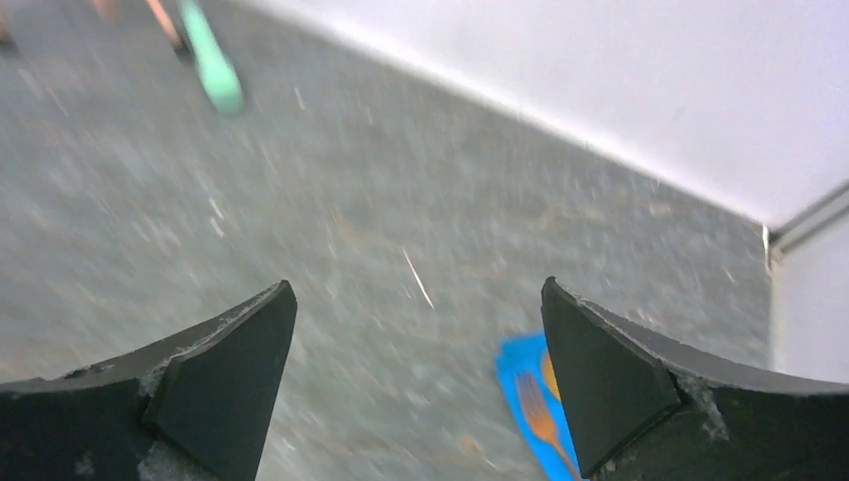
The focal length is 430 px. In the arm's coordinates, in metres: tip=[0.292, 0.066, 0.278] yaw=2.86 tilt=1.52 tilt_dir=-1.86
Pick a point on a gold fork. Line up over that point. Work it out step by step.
Gold fork: at (535, 408)
Going straight down, the gripper lands at: (385, 447)
Error right in the picture: about 0.129 m
Error up in the picture: about 0.030 m
Picture right, in the arm's axes = (cos(yaw), sin(yaw)) = (cos(2.86), sin(2.86)) = (-0.961, 0.278)
Picture up, in the arm's axes = (-sin(yaw), cos(yaw)) = (-0.278, -0.961)
Move = error right * picture right + error up * picture up = 0.129 * (-0.961, 0.278) + 0.030 * (-0.278, -0.961) = (-0.132, 0.007) m
Target = tip + move = (0.292, 0.066) + (-0.132, 0.007) = (0.160, 0.073) m
Length of the move = sqrt((-0.132)^2 + 0.007^2) = 0.132 m
Already lined up (within 0.02 m)? 0.132 >= 0.02, so no
